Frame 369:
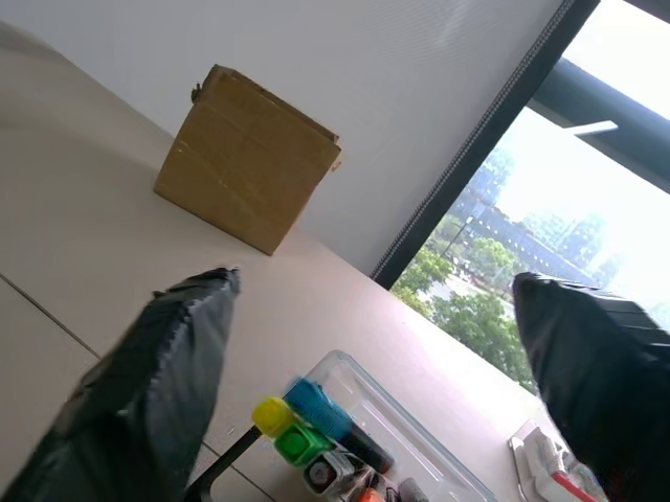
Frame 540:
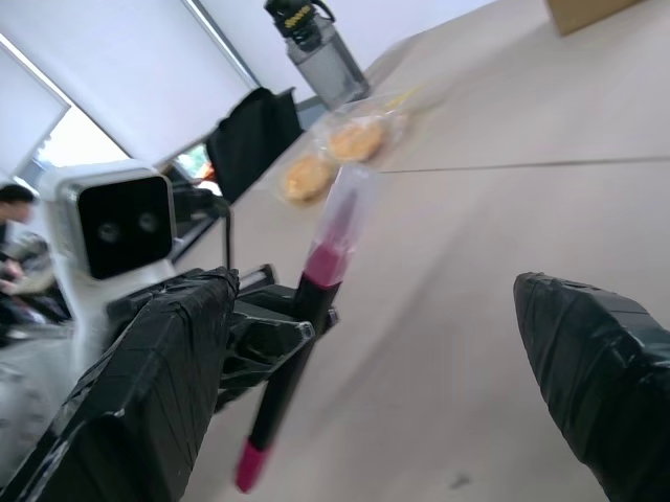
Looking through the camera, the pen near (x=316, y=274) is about 131 millimeters away.
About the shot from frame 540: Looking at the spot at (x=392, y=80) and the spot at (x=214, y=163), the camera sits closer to the spot at (x=392, y=80).
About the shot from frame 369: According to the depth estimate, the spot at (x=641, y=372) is 61 millimeters from the camera.
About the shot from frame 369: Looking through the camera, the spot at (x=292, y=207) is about 425 millimeters away.
